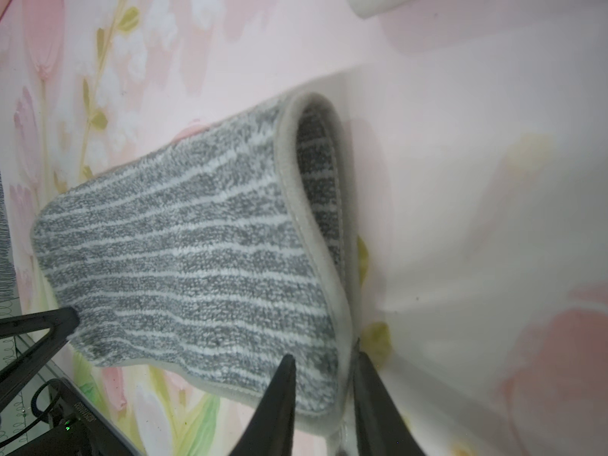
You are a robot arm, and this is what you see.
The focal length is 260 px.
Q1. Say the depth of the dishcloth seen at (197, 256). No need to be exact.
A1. 13 centimetres

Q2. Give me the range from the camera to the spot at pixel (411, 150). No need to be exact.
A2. 9 centimetres

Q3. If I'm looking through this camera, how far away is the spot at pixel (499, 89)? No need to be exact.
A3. 7 centimetres

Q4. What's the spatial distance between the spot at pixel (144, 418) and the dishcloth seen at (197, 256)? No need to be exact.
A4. 19 centimetres

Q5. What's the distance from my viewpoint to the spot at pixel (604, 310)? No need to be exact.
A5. 6 centimetres

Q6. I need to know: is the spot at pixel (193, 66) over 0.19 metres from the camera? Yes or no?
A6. no

